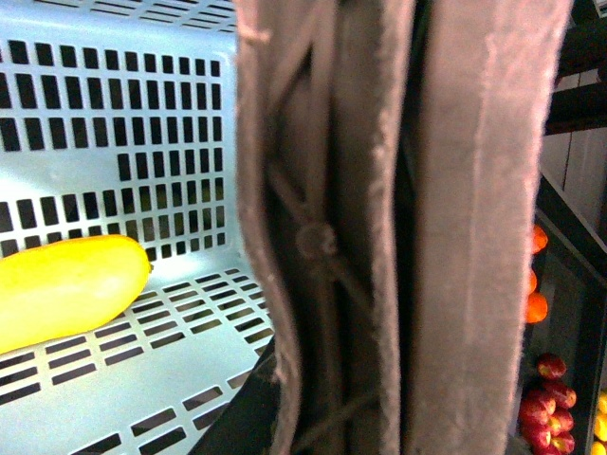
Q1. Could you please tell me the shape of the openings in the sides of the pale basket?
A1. The openings are small upright slots, longer than they are wide and set in rows.

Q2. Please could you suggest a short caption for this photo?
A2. Yellow item in a slotted basket

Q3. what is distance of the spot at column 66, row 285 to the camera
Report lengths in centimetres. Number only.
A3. 22.3

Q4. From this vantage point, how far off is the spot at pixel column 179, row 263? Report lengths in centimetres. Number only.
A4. 31.3

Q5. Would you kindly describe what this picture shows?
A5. A large brown gripper part fills the middle of the view, with a smooth yellow object in a pale slotted basket on the left and small orange, red and yellow items on the right.

